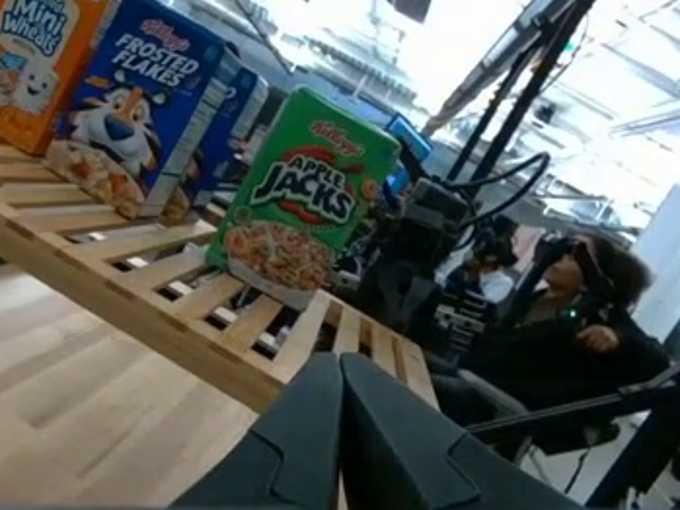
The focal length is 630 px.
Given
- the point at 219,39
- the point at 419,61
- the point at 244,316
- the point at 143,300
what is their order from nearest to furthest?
the point at 143,300
the point at 244,316
the point at 219,39
the point at 419,61

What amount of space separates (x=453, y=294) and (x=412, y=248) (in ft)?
0.221

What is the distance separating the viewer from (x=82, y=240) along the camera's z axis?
0.297 meters

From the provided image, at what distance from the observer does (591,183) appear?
5109 millimetres

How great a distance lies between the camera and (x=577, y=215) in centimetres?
515.0

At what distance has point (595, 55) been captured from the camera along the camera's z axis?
4.965 metres

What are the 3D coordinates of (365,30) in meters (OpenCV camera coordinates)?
(0.184, -1.748, 4.987)

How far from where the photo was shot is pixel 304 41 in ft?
16.535

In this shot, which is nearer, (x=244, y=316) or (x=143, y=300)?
(x=143, y=300)

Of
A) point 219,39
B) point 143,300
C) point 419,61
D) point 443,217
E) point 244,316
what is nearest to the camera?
point 143,300

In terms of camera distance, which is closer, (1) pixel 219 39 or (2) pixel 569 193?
(1) pixel 219 39

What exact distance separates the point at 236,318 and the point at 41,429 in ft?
0.698

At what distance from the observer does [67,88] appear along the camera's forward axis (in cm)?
39.1

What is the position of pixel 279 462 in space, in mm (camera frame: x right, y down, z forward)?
(-6, 22, 66)

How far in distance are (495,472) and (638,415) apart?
2.666 feet

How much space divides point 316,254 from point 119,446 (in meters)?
0.214

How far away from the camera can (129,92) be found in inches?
15.33

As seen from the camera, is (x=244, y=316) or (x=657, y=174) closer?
(x=244, y=316)

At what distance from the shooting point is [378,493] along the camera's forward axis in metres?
0.077

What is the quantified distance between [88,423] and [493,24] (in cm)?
501.6

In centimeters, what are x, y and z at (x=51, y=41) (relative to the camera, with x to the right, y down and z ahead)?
(-18.2, -13.5, 38.7)

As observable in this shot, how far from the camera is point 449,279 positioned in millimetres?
658

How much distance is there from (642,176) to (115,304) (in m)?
5.376
